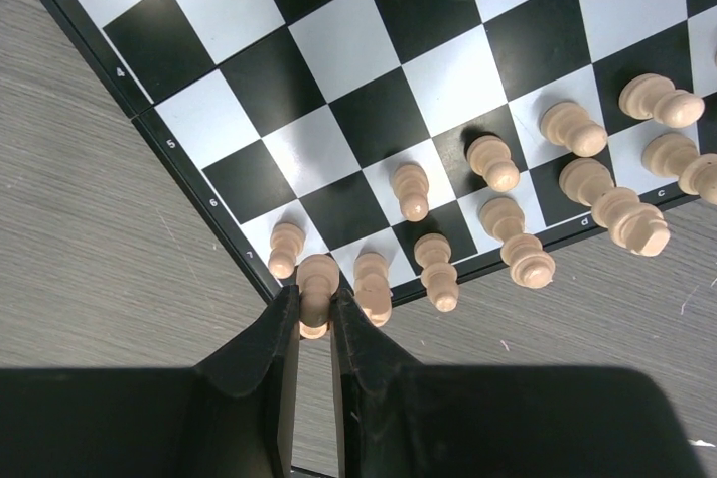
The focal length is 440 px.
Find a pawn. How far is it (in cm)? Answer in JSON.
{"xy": [652, 100], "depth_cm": 15.3}
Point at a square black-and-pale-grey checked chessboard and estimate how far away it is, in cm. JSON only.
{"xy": [287, 93], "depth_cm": 17.2}
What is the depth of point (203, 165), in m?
0.191
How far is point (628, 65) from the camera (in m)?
0.160
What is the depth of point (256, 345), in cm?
9.0
